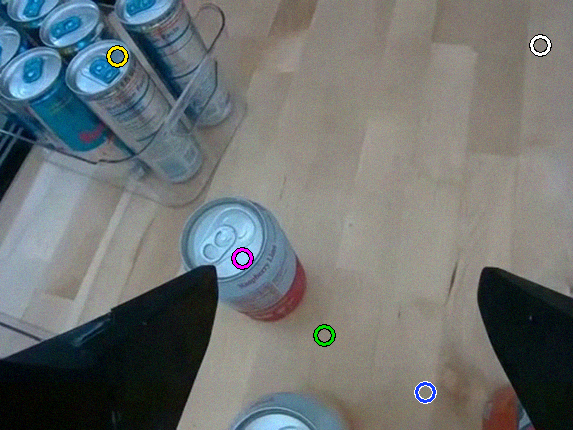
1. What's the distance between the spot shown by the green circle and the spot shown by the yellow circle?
About 10.7 inches.
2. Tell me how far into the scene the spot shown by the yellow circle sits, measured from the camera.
About 11.6 inches.
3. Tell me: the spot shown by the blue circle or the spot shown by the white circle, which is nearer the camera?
The spot shown by the blue circle.
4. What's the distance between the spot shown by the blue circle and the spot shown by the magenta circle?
About 7.1 inches.
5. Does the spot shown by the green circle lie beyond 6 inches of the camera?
Yes.
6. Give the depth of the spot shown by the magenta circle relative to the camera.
About 9.0 inches.
